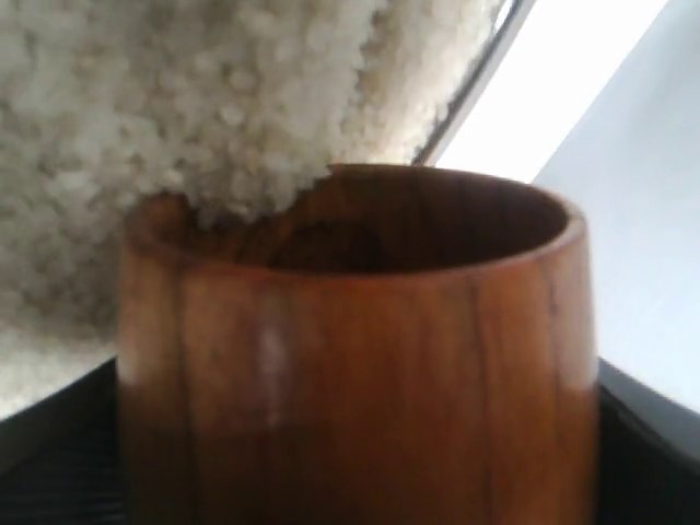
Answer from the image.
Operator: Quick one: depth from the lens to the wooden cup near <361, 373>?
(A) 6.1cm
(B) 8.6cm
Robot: A
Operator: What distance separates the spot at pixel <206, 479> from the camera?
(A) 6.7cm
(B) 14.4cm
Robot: A
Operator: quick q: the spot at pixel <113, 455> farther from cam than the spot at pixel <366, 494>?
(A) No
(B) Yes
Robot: B
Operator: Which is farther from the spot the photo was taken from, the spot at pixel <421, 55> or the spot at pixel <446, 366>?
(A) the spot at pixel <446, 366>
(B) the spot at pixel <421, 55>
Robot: B
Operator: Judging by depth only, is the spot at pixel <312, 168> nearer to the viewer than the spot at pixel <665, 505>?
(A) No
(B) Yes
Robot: A
